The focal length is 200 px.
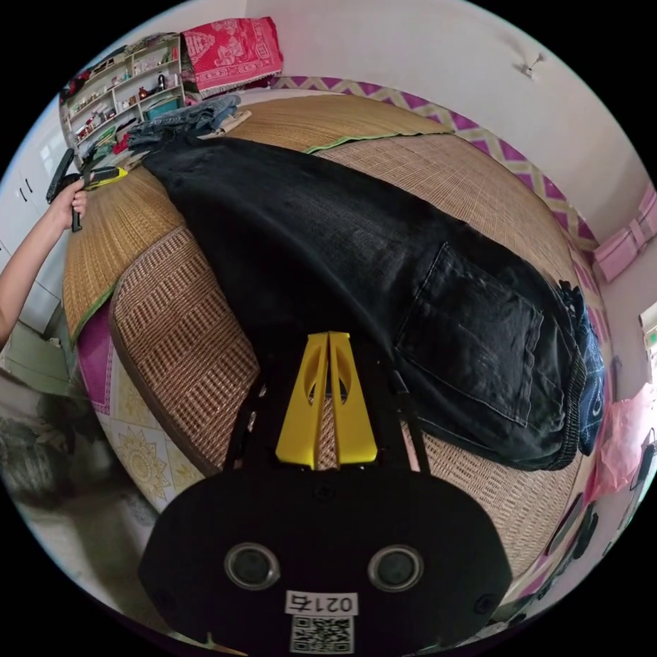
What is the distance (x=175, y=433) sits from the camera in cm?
22.1

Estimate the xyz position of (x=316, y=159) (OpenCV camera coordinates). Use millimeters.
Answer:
(-35, -471, 450)

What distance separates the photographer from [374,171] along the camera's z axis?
1.655 feet

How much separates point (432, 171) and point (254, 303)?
85.2 centimetres

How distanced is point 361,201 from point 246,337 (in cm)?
36.1

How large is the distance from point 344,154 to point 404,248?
49.3 cm

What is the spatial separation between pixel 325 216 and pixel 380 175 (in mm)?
339

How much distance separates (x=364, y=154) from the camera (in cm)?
55.9

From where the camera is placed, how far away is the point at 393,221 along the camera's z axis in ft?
1.223

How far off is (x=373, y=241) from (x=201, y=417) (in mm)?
398

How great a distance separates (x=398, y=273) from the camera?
1.032 ft

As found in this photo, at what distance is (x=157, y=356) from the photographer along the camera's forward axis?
0.838 feet

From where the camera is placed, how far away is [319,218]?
13.47 inches

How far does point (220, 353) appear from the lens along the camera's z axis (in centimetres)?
27.3

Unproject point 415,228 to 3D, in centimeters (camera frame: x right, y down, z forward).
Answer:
(18.1, -21.1, 37.2)

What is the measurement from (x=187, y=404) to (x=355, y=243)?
37.0 centimetres

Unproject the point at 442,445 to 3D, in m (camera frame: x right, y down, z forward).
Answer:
(0.173, 0.176, 0.245)

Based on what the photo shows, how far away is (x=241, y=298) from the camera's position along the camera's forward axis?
0.291 m
